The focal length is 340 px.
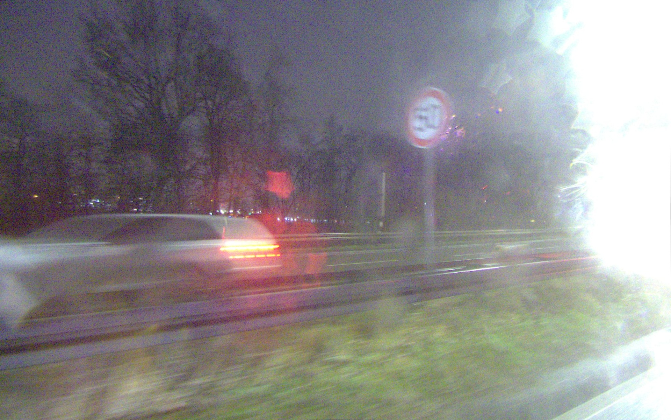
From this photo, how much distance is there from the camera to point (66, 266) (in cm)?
469

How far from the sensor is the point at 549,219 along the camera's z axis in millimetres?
35801

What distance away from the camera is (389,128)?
4.66 m

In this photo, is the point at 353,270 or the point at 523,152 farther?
the point at 523,152

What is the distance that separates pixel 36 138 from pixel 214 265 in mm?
25365

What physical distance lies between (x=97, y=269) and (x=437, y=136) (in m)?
4.99

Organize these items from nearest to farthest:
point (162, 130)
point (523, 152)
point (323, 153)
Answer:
point (162, 130), point (523, 152), point (323, 153)

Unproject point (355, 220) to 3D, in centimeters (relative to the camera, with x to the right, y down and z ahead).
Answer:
(93, 39, 1790)

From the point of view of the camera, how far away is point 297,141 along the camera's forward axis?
2332 cm

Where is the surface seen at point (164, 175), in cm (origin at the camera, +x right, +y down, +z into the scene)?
(-1307, -264, 2589)

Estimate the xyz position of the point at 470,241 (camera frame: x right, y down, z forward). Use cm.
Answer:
(800, 166, 2073)

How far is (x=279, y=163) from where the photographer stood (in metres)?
22.0

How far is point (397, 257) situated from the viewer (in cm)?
1191

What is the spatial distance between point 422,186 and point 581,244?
22.3 m

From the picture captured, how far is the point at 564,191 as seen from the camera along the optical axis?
145 ft

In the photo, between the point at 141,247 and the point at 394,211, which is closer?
the point at 141,247

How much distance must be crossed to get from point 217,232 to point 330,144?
4001 cm

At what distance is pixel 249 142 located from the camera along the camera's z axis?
2217 cm

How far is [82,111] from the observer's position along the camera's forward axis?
20839mm

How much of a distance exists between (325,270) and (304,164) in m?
38.7

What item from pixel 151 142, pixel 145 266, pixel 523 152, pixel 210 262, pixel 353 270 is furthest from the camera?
pixel 523 152

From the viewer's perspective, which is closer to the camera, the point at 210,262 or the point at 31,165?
the point at 210,262

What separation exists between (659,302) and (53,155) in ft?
122
